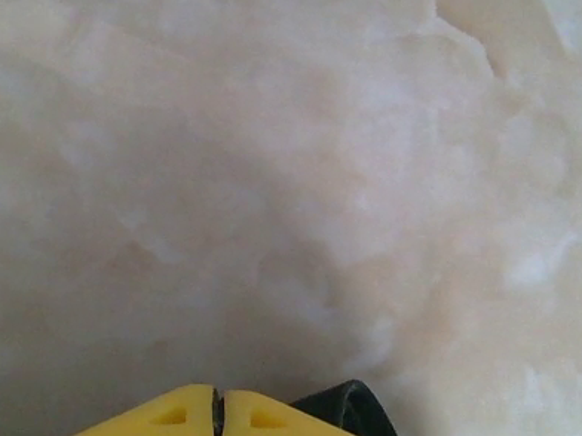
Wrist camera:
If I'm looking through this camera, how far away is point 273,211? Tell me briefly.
Approximately 17.3 centimeters.
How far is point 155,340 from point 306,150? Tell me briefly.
Estimated: 7.1 centimeters.
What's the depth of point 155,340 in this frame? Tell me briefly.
I'd say 16.9 centimeters.
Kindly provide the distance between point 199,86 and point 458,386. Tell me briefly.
They're about 12.5 centimeters apart.
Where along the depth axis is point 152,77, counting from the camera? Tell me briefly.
Roughly 15.9 centimeters from the viewpoint.
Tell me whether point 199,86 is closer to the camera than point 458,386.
Yes
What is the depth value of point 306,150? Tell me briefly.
Roughly 17.3 centimeters from the viewpoint.
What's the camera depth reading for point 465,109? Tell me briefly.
Estimated at 18.5 centimeters.
